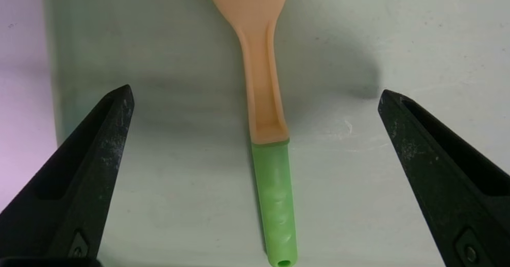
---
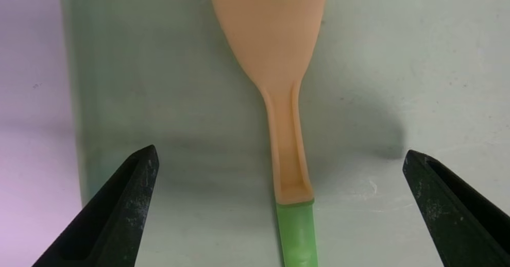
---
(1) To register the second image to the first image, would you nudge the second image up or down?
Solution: up
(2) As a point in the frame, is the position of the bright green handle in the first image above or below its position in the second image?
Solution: above
